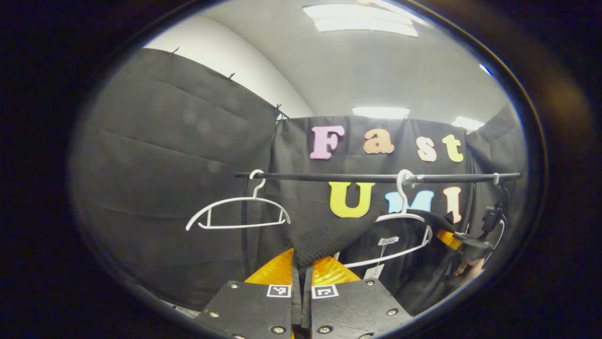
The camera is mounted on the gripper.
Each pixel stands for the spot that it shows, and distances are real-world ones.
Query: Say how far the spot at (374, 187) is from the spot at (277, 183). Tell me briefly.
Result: Roughly 0.742 m in a straight line.
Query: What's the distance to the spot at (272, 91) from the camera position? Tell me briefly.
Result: The spot at (272, 91) sits about 1.872 m away.
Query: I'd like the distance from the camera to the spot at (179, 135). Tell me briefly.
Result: 0.676 m from the camera.
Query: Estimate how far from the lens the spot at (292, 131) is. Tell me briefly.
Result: Close to 1.381 m.
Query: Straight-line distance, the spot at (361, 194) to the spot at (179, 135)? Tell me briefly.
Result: That's roughly 1.270 m.
